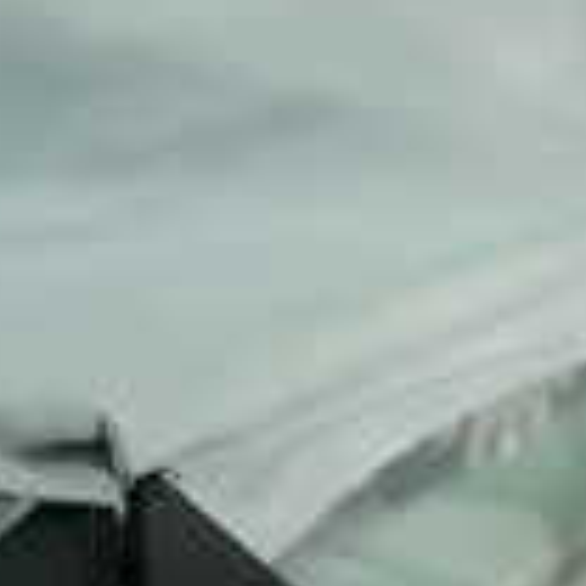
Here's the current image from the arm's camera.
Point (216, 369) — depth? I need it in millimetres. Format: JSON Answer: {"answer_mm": 378}
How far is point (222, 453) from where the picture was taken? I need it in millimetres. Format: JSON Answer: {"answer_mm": 388}
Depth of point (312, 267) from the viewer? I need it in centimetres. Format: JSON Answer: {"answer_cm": 39.9}
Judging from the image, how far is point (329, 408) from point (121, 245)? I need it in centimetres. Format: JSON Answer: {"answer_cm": 9.4}
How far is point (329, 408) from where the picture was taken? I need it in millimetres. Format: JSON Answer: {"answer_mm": 413}
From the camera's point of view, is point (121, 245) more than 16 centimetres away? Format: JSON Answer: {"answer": true}
